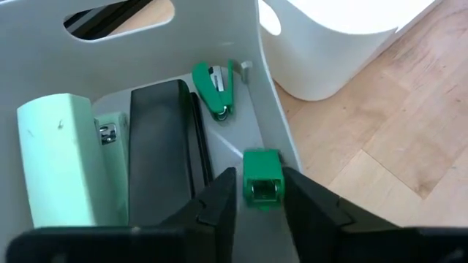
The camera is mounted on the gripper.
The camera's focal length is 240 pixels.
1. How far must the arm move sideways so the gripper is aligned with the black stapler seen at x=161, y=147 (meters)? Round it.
I'd say 0.05 m to the left.
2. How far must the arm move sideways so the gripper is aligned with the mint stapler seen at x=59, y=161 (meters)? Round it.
I'd say 0.09 m to the left.
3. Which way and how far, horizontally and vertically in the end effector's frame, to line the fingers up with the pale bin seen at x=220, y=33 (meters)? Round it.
To line the gripper up with the pale bin seen at x=220, y=33 in its own frame, it should move 0.02 m to the left and 0.06 m up.
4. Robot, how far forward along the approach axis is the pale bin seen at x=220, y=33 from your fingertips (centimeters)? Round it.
The pale bin seen at x=220, y=33 is 5 cm ahead.
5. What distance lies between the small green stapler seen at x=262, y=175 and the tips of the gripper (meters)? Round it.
The small green stapler seen at x=262, y=175 is 0.01 m away.
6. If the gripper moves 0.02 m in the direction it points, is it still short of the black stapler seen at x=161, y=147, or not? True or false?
false
